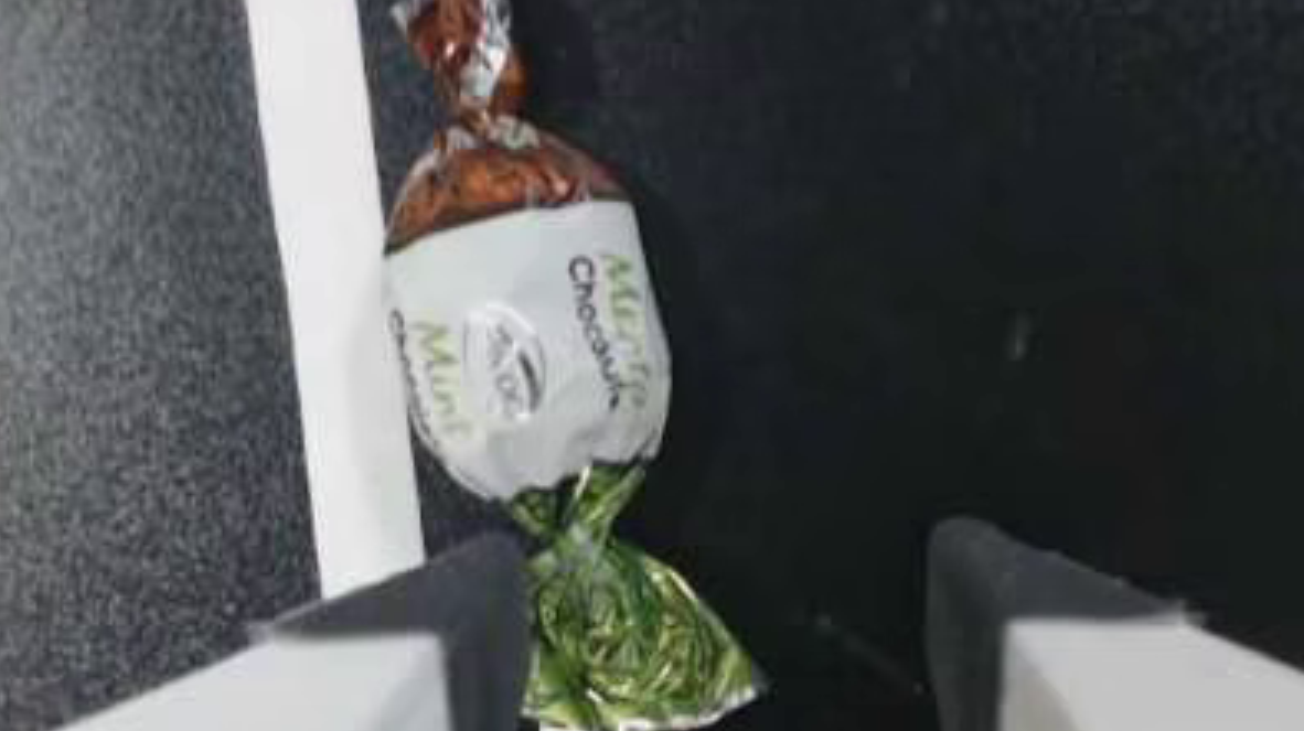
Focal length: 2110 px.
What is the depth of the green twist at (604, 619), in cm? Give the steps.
True size ≈ 2.0 cm
Endpoints: (540, 490), (660, 729)
Size in the image = √((660 - 540)² + (729 - 490)²) = 267 px
Depth = focal length × true size / size in the image = 2110 × 2.0 / 267 = 15.8 cm
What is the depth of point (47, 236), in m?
0.172
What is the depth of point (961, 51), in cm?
16.7
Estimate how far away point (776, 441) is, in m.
0.170
